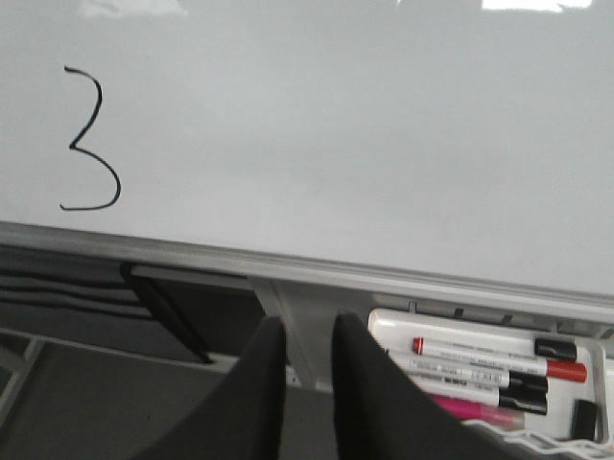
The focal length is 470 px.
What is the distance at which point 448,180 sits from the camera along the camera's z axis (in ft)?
0.905

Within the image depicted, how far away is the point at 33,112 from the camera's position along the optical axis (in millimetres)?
333

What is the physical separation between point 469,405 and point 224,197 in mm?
270

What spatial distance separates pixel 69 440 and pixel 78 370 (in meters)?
0.164

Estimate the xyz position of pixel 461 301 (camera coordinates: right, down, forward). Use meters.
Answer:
(0.097, 0.053, 0.304)

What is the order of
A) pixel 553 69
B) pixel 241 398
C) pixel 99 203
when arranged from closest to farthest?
pixel 241 398, pixel 553 69, pixel 99 203

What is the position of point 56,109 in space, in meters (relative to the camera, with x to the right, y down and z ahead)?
(-0.176, -0.076, 0.327)

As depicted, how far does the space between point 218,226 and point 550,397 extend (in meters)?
0.307

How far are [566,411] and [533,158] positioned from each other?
0.245m

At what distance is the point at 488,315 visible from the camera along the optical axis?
415 mm

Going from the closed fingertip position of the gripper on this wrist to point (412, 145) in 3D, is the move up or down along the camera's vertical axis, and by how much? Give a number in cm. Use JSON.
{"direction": "up", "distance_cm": 7.5}

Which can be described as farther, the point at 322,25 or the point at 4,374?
the point at 4,374

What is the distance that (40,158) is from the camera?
1.139 ft

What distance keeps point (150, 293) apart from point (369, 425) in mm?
495

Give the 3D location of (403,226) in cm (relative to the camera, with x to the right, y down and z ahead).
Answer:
(5.8, 0.4, 29.7)

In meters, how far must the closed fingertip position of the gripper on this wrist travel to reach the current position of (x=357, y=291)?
0.216

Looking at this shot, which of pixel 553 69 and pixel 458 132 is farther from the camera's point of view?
pixel 458 132

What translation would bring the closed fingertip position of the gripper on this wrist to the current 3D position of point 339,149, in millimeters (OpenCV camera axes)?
(16, -75, 167)

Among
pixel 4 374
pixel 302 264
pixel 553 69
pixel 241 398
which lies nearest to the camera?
pixel 241 398

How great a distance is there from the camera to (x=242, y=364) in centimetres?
8.8

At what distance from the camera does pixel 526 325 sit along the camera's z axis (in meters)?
0.418

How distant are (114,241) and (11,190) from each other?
0.091 m

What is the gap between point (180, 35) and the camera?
28.0 cm

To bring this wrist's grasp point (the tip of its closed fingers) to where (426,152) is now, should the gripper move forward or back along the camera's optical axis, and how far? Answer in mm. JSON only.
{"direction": "forward", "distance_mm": 154}

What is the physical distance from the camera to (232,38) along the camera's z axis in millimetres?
271

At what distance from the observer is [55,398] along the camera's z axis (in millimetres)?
1159

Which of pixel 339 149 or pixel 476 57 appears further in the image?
pixel 339 149
